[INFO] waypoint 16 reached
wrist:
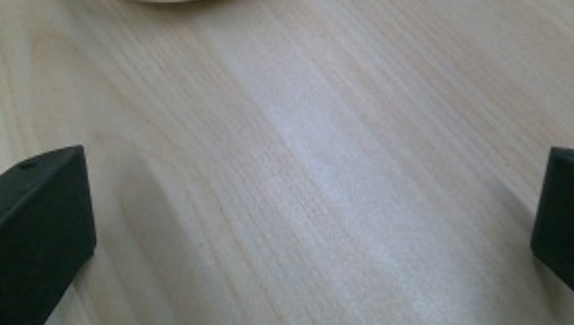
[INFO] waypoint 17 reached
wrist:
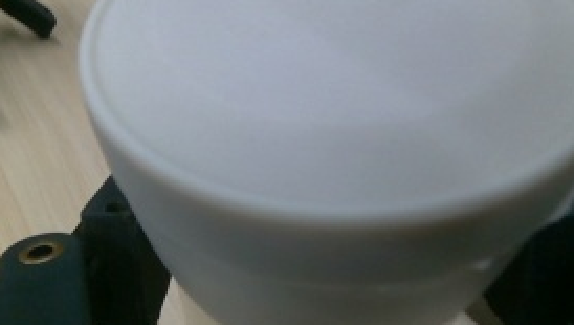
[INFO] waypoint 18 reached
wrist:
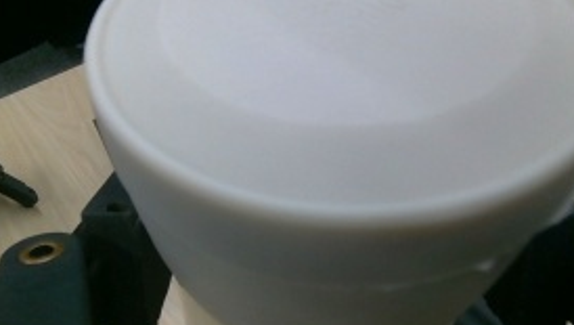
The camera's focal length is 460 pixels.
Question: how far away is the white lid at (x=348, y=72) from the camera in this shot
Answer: 5.5 centimeters.

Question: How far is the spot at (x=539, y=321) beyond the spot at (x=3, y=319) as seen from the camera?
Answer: 2.2 centimeters.

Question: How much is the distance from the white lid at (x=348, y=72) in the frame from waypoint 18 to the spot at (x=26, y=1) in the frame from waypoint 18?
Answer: 139.2 centimeters.

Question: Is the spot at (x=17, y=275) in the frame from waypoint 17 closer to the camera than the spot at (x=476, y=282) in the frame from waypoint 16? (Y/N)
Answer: Y.

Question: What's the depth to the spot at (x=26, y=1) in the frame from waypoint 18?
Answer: 117.4 centimeters.

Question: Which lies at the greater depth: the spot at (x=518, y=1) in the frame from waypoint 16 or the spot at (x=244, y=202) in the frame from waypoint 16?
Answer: The spot at (x=518, y=1) in the frame from waypoint 16.

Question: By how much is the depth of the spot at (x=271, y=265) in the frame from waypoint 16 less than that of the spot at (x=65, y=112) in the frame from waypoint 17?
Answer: 16.5 centimeters.

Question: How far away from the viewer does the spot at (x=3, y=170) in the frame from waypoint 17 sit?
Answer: 24.7 centimeters.

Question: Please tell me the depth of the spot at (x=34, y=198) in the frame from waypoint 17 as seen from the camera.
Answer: 23.6 centimeters.

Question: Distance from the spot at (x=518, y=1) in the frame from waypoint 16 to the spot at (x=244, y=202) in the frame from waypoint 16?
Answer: 11.4 centimeters.

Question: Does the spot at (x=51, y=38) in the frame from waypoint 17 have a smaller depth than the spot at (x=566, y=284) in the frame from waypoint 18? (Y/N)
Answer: N.

